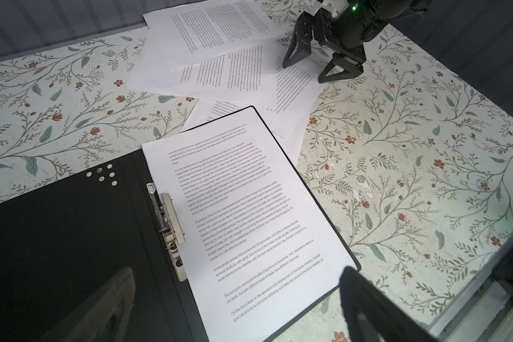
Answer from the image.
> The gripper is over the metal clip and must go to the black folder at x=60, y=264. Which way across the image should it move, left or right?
left
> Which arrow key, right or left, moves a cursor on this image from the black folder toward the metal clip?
right
